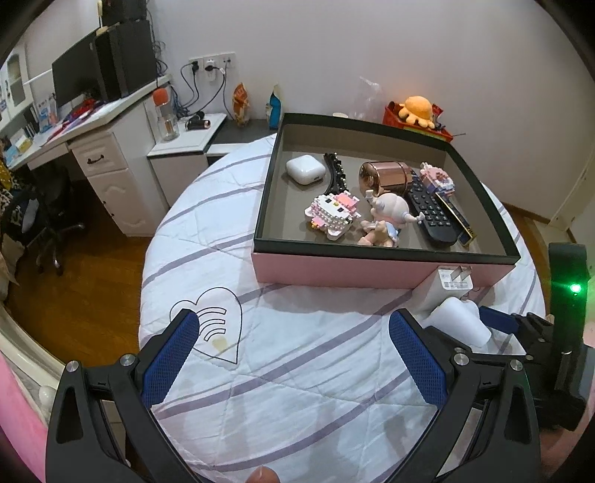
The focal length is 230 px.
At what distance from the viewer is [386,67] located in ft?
2.600

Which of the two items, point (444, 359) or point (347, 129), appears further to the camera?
point (347, 129)

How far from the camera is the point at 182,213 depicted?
24.4 centimetres

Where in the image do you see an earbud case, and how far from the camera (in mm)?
[305, 169], 262 mm

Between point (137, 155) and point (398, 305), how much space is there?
105.6cm

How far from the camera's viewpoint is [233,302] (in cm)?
18.4

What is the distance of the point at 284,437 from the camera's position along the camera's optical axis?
0.121m

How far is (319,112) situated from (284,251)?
112.7 cm

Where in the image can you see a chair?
[48, 223]

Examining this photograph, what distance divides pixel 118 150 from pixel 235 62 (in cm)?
67.7

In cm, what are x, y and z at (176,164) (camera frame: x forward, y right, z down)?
(89.2, -51.8, -35.8)

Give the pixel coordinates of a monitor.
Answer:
(74, 82)

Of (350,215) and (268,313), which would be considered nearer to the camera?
(268,313)

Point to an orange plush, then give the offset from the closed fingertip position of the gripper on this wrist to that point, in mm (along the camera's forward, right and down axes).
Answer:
[418,110], offset (671, 585, -653)

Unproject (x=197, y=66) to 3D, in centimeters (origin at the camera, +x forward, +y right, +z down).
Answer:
(81.1, -47.2, -89.0)

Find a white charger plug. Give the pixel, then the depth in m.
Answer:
(450,286), 0.152 m

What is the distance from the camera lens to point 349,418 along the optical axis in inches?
5.13

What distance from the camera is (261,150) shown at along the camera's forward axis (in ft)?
1.059

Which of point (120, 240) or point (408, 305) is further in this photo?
point (120, 240)

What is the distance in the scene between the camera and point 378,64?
0.787 metres

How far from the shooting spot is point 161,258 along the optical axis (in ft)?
0.679

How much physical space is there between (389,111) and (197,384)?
47.66 inches
